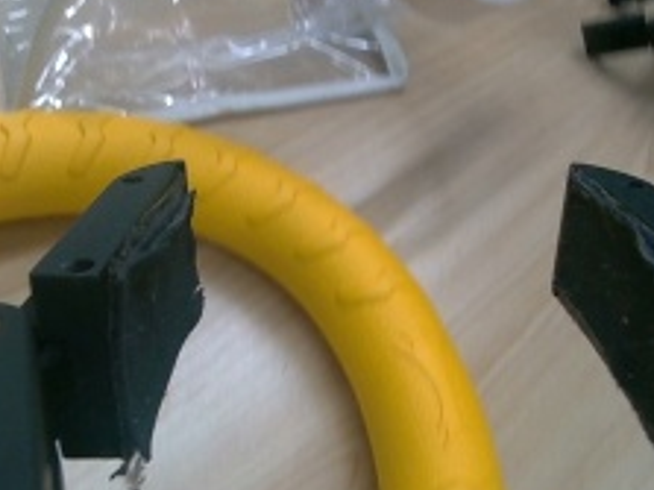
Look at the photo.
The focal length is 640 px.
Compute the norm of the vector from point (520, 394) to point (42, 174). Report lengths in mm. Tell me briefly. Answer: The 3D distance between point (520, 394) and point (42, 174) comes to 208 mm.
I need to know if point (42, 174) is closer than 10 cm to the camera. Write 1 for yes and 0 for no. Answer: 0
